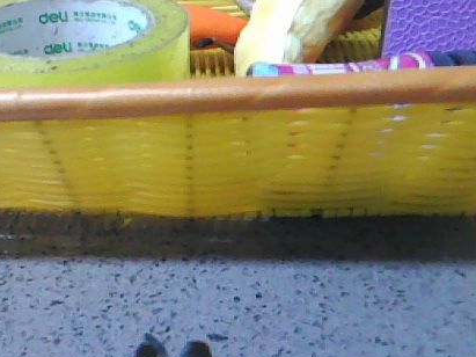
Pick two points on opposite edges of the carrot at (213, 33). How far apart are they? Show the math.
Real size ~ 2.0 cm
Opposite edges: (212, 47), (215, 10)
Size in the image = sqrt((215 - 212)**2 + (47 - 10)**2) = 37 px
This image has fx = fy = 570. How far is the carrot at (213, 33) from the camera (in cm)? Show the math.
Distance from the camera = focal length * real size / size in the image = 570 * 2.0 / 37 = 30.8 cm
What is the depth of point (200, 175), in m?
0.188
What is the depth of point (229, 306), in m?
0.188
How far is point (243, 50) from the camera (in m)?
0.288
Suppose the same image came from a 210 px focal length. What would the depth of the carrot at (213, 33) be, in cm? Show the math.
Distance from the camera = focal length * real size / size in the image = 210 * 2.0 / 37 = 11.4 cm
